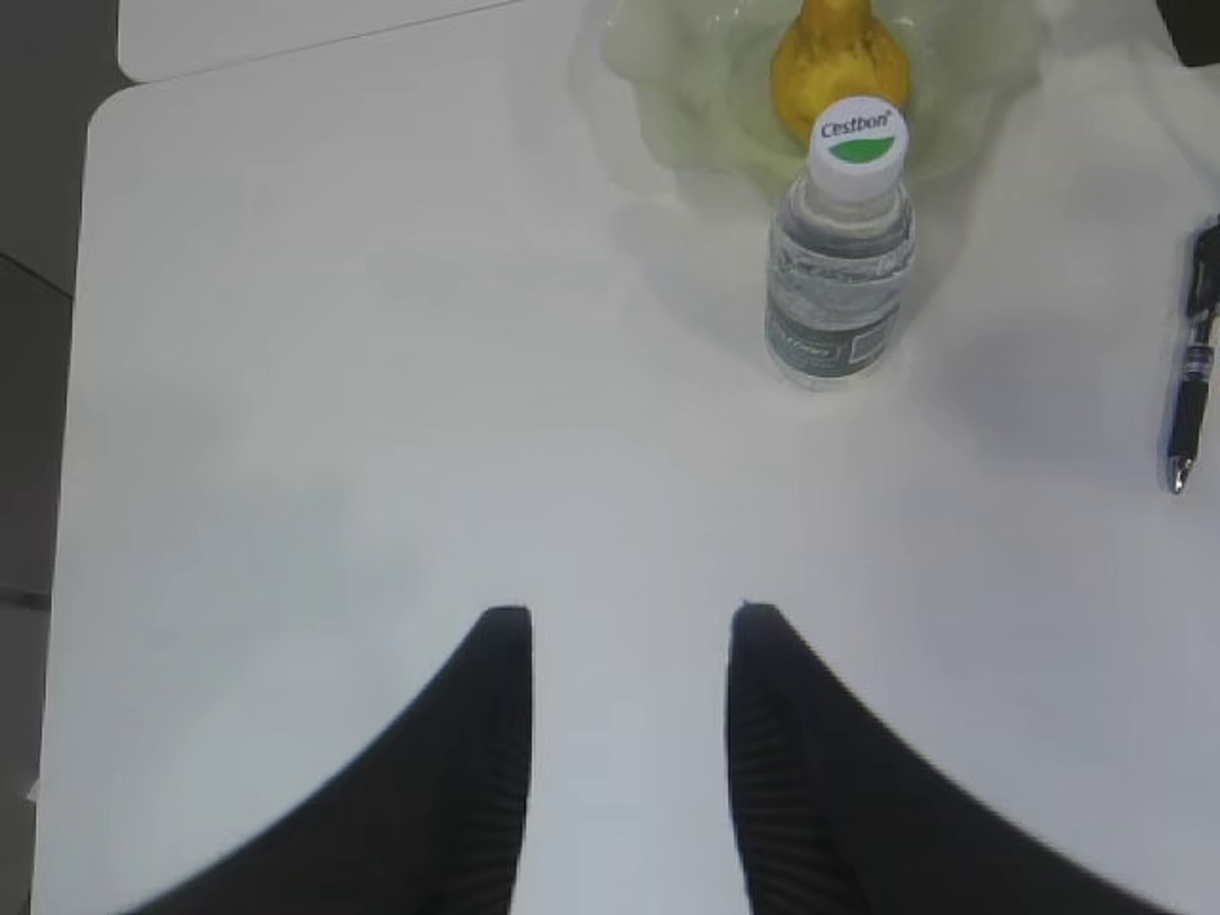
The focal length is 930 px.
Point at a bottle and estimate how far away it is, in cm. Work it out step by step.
Pixel: (845, 223)
Endpoints: (771, 240), (914, 246)
Size in pixels = √((914 - 771)² + (246 - 240)²) = 143 px
Real size ≈ 5.4 cm
Depth = focal length · real size / size in pixels = 930 · 5.4 / 143 = 35.1 cm
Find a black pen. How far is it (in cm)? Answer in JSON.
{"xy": [1205, 286], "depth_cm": 44.9}
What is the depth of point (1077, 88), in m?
0.503
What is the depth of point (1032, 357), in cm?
45.9
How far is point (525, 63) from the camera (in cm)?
56.8
